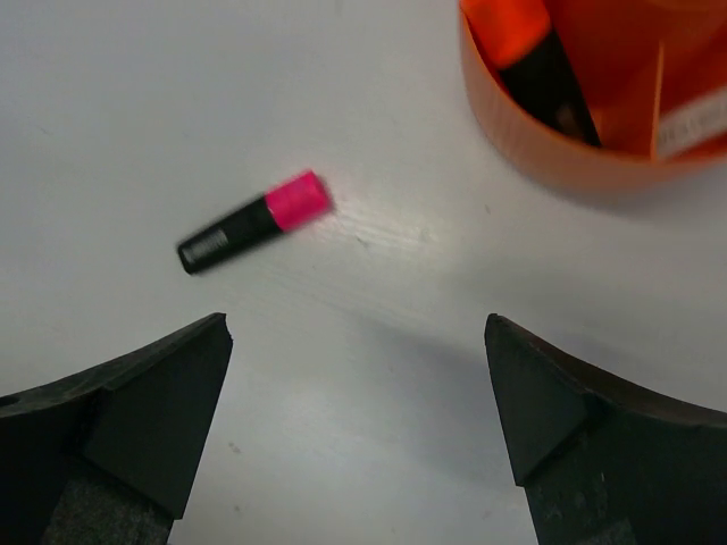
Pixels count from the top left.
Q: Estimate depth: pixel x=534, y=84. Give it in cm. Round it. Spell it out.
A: eighteen centimetres
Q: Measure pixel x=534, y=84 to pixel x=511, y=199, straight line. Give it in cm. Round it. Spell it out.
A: eight centimetres
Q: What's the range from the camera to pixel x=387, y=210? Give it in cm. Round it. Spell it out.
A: twenty-seven centimetres
